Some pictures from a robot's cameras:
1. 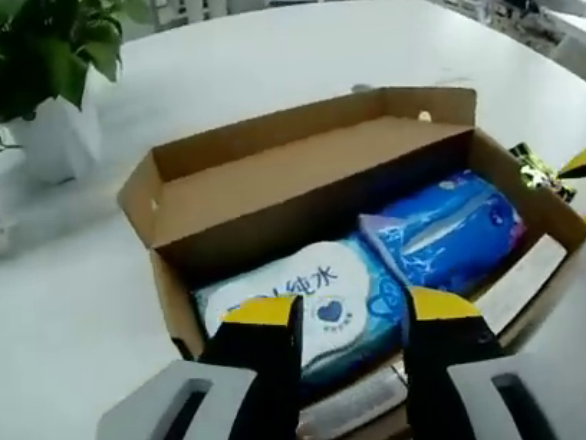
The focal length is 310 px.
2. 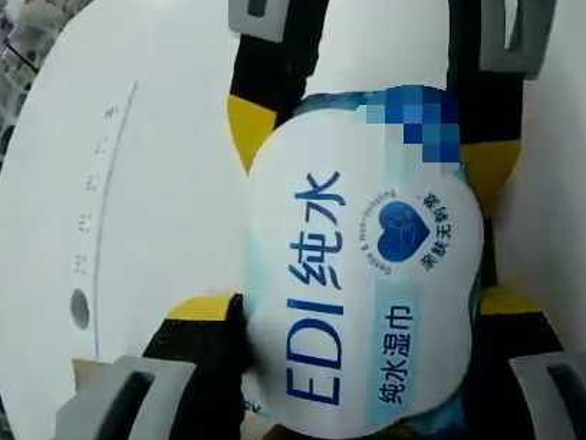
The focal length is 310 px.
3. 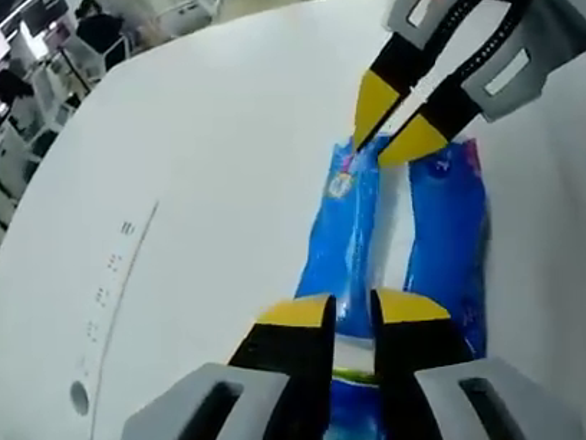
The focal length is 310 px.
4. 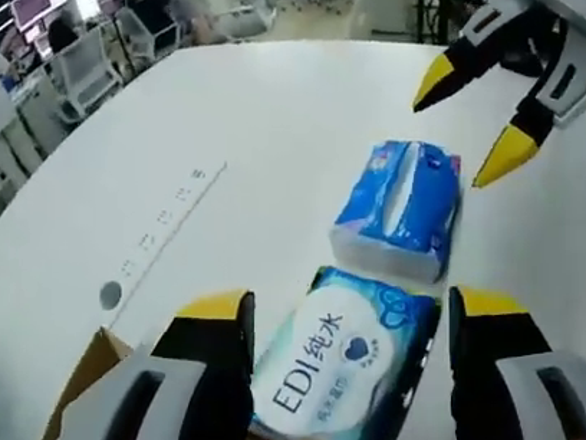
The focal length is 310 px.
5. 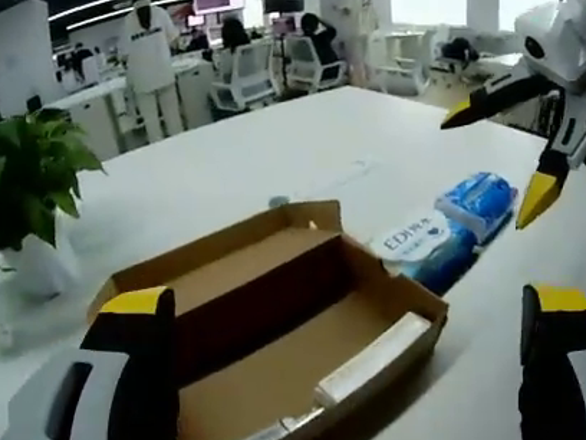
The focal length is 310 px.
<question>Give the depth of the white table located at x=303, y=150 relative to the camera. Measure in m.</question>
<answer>About 0.748 metres.</answer>
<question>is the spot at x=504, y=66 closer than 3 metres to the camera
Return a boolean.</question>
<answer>True</answer>
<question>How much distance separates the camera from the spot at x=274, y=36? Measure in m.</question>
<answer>About 3.380 metres.</answer>
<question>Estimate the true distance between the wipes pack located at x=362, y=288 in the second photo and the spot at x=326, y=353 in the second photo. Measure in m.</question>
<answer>About 0.023 metres.</answer>
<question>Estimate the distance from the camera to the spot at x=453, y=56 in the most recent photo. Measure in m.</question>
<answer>About 3.531 metres.</answer>
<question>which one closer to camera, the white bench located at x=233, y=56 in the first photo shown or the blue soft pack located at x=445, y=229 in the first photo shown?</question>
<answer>The blue soft pack.</answer>
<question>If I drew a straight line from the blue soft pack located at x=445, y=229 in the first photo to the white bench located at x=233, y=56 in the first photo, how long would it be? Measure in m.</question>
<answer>About 0.536 metres.</answer>
